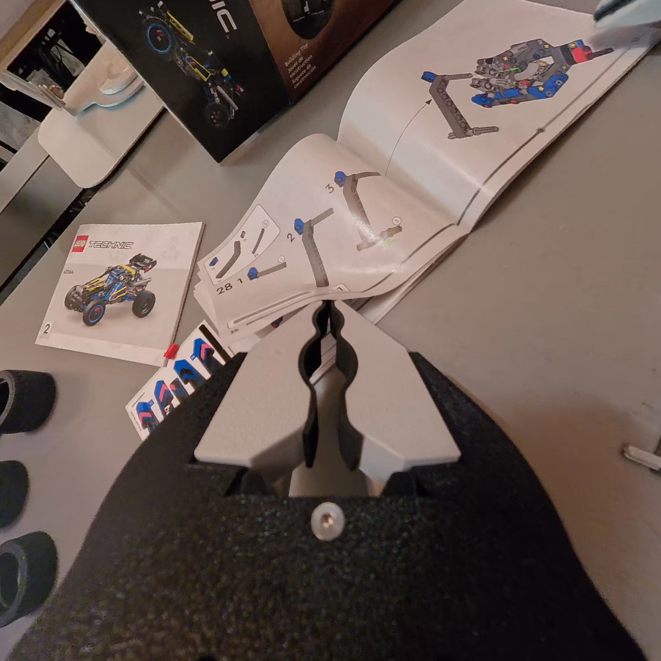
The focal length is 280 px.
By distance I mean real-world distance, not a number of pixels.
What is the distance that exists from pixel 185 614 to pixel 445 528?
0.043 m

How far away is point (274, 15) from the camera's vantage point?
156 mm

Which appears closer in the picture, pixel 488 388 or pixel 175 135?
pixel 488 388

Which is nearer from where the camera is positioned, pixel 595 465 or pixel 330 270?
pixel 595 465

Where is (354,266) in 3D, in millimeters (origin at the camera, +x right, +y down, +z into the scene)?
(13, -34, 148)

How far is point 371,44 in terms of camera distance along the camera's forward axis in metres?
0.191

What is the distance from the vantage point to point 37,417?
196 mm

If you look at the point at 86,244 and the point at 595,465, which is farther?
the point at 86,244

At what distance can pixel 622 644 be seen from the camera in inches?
1.59

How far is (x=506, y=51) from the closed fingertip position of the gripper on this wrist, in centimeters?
17.0

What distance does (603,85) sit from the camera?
13.5 centimetres

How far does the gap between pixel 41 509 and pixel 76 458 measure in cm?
4.0

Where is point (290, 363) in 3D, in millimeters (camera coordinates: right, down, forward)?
(-13, 11, 92)

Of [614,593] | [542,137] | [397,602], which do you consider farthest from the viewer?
[542,137]

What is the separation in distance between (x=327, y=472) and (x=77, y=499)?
0.555 ft

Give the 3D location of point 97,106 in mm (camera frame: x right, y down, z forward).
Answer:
(-233, -225, 278)

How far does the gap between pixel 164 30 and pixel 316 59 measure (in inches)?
3.62

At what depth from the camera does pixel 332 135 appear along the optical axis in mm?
183

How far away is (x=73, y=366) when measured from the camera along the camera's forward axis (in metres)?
0.207

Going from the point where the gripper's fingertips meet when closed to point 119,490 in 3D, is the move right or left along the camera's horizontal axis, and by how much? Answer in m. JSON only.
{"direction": "left", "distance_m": 0.044}

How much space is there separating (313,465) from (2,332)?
12.06 inches

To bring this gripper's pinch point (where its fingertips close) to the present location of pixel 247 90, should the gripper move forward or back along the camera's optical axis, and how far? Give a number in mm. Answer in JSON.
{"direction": "forward", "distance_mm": 25}

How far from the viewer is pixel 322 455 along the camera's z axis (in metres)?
0.137

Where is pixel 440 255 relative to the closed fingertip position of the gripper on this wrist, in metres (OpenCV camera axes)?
(0.056, -0.024, -0.012)

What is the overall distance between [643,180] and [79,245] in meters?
0.361

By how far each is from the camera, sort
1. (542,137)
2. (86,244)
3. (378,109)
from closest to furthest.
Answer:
(542,137)
(378,109)
(86,244)

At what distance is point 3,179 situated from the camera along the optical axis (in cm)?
31.2
